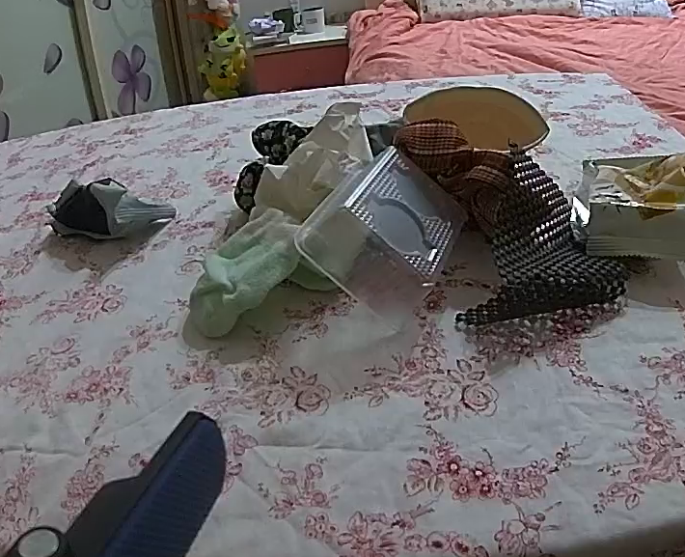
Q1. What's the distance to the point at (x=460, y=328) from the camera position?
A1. 28.9 cm

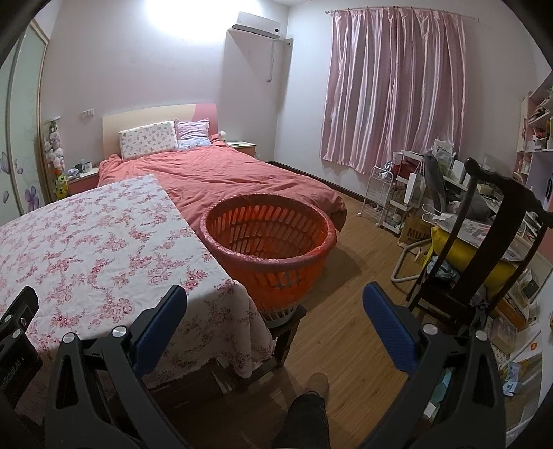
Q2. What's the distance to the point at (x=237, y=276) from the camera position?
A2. 33.3 cm

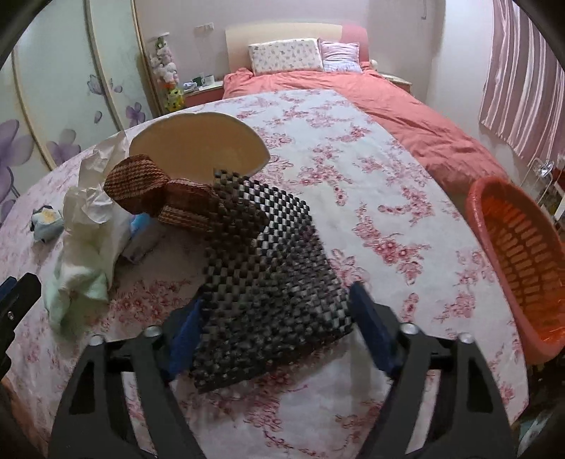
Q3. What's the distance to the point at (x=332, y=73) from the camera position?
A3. 154.0 cm

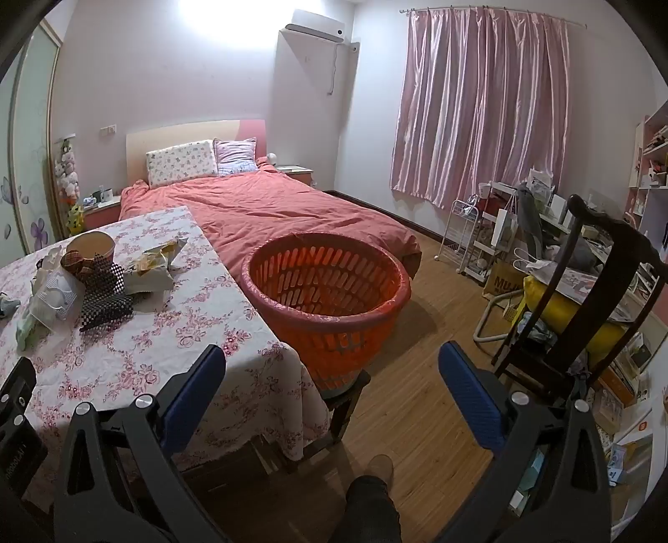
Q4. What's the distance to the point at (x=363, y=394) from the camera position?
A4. 95.1 cm

